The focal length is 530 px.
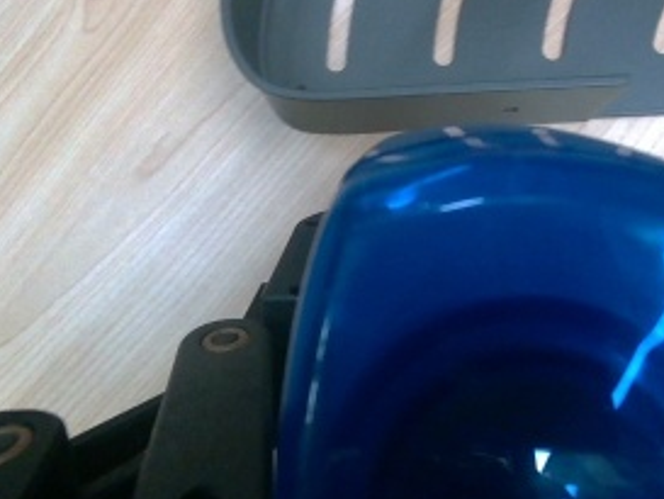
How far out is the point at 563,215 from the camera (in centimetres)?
6.3

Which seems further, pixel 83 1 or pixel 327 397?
pixel 83 1

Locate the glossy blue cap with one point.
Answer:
(558, 346)

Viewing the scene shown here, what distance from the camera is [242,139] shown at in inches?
8.06

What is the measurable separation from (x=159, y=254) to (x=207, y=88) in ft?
0.215

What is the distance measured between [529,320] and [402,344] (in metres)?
0.016

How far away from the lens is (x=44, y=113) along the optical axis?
21.7 centimetres

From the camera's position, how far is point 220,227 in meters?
0.205

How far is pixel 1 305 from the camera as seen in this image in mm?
217

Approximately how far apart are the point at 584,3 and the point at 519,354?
0.575 feet

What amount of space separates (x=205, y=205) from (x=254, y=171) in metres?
0.022

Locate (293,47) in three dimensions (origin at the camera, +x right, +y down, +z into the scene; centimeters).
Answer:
(-1.4, -7.7, 20.2)

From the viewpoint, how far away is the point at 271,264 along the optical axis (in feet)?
0.660

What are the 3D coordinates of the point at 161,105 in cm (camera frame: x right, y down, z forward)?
(-6.5, -5.5, 21.0)

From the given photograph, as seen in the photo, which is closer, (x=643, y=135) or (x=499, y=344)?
(x=499, y=344)

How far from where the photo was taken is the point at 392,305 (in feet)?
0.219

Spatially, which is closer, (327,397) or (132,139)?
(327,397)

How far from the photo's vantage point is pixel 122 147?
8.34 inches
